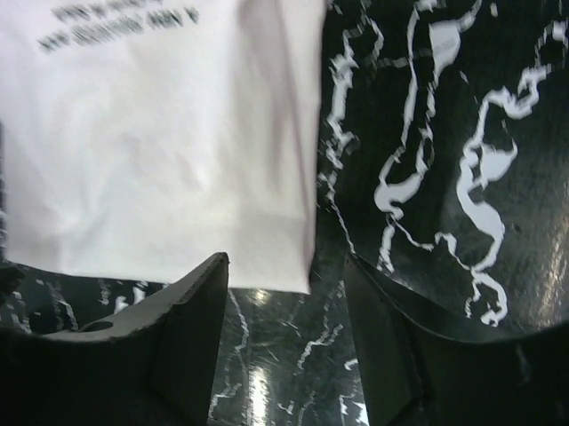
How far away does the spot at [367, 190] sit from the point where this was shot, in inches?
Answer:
It's roughly 7.3 in from the lens.
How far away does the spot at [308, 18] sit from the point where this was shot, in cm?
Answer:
It's about 17.2 cm away.
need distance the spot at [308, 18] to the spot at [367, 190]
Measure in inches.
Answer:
Best guess: 3.6 in.
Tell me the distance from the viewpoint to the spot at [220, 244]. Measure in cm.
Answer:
Close to 20.0 cm.
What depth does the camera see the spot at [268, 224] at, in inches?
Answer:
The depth is 7.6 in.
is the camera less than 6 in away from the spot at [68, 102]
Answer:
Nope.
